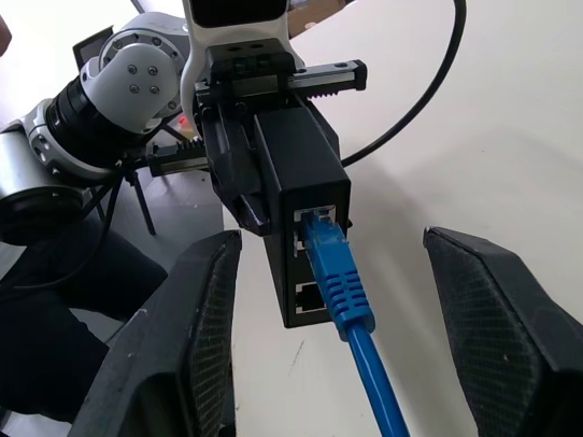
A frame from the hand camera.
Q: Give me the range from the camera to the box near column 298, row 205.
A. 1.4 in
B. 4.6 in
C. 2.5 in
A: B
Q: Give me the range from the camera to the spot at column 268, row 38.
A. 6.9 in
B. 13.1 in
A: A
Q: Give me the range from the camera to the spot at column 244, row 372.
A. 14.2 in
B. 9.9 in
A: B
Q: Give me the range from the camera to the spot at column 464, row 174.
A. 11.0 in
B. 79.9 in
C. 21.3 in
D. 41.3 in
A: A
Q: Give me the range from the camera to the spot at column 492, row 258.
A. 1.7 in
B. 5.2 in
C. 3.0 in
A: C
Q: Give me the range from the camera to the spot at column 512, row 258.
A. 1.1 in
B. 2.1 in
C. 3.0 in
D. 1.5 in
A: C
